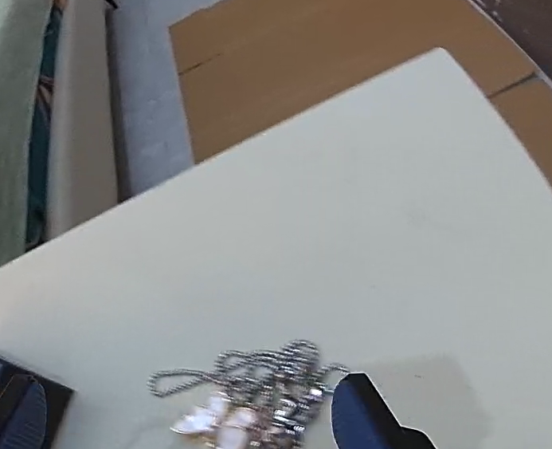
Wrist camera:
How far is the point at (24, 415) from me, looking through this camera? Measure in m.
0.089 m.
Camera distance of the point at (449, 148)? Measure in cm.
25.3 cm.
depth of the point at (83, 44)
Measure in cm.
99.6 cm.
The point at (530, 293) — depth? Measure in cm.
20.0 cm.
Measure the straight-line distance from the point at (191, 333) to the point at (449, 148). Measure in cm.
17.2 cm.
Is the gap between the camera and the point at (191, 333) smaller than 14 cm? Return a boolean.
False
